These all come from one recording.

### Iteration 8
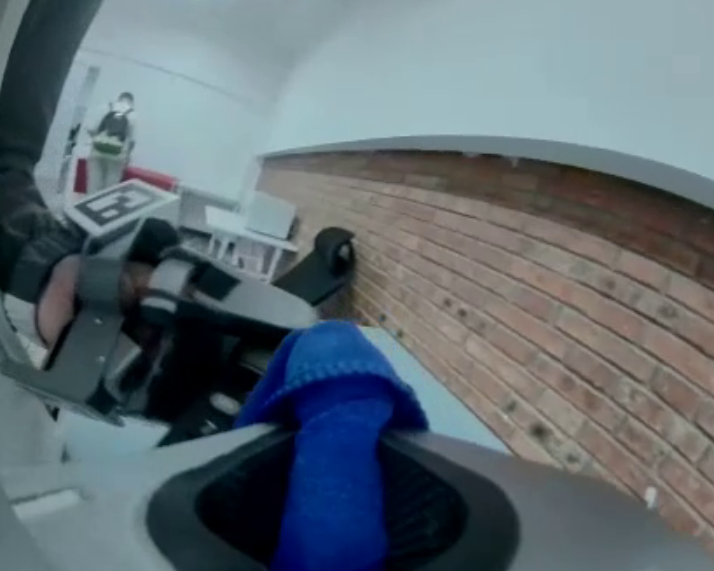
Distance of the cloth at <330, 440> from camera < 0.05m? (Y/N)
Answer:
N.
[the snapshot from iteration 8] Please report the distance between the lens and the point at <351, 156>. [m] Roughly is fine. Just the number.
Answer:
1.5

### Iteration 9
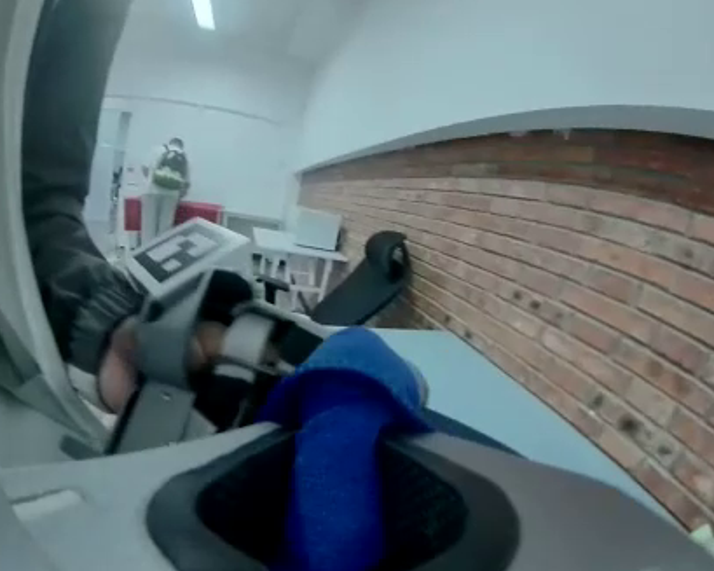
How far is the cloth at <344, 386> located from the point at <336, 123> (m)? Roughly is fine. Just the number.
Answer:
2.3
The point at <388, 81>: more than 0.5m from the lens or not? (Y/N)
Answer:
Y.
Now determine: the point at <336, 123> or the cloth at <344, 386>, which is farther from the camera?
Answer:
point at <336, 123>
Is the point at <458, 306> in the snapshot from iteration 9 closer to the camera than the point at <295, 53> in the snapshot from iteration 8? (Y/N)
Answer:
Y.

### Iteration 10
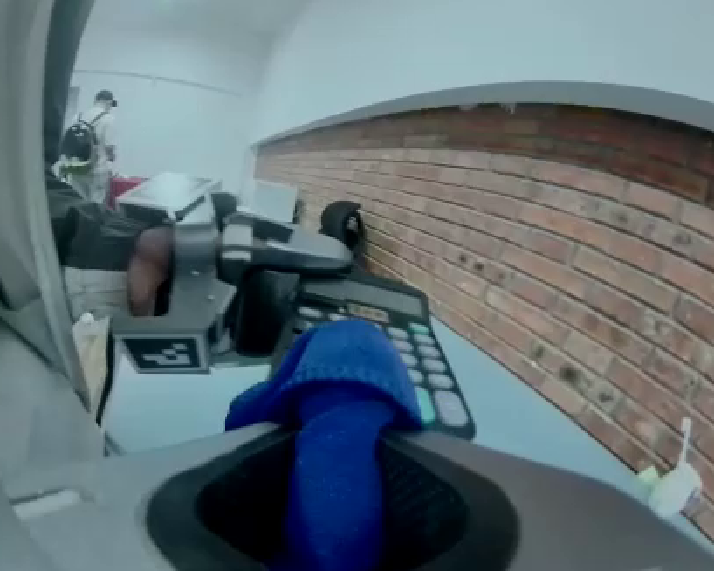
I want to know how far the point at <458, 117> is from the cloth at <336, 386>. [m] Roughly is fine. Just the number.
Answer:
1.0

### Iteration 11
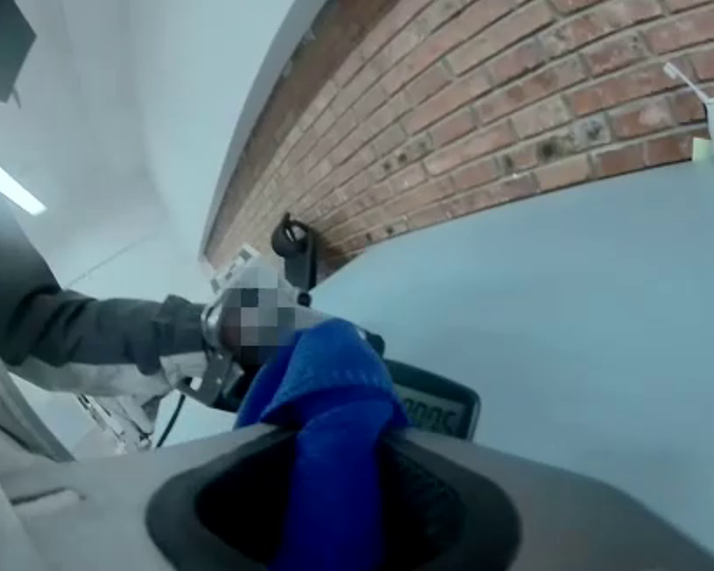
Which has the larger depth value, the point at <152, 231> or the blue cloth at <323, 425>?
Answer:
point at <152, 231>
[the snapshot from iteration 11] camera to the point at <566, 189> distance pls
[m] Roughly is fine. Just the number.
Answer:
0.5
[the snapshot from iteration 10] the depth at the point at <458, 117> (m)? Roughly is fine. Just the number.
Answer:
0.8
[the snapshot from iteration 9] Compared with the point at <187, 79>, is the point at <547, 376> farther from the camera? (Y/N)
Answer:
N.
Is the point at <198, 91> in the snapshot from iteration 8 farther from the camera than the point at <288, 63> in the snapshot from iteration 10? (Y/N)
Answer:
Y.
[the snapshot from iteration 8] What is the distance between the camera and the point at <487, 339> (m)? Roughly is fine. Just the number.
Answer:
0.7
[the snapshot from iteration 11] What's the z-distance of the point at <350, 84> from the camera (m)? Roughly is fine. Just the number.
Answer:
0.7
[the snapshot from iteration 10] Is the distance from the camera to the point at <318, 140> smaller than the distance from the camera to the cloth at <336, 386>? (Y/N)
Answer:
N.
